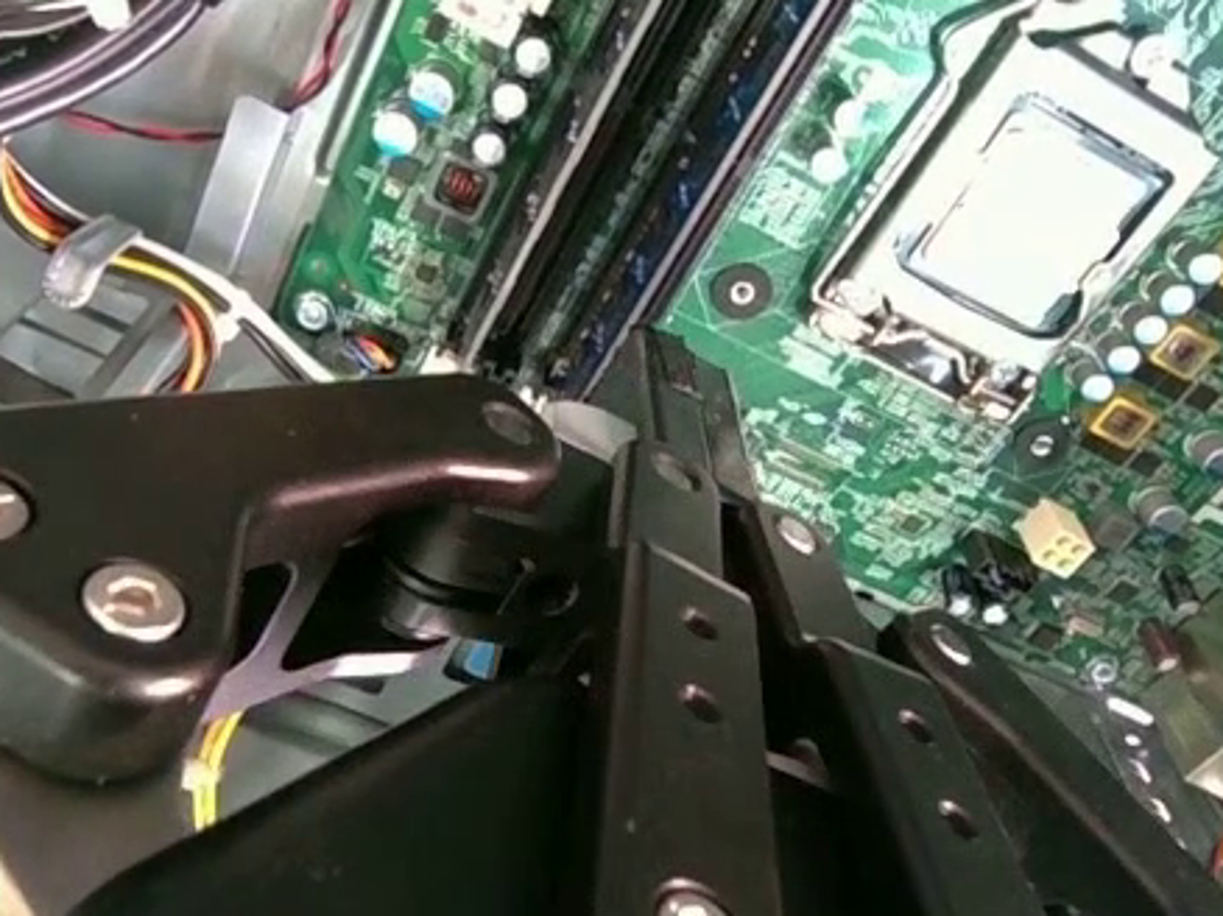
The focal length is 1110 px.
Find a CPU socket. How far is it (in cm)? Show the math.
Pixel: (1045, 160)
Endpoints: (933, 386), (1112, 29)
Size in pixels = √((1112 − 933)² + (386 − 29)²) = 399 px
Actual size ≈ 7.2 cm
Distance = focal length × actual size / size in pixels = 1110 × 7.2 / 399 = 20.0 cm
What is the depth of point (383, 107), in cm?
19.7
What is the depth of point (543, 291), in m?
0.211
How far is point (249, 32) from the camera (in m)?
0.207
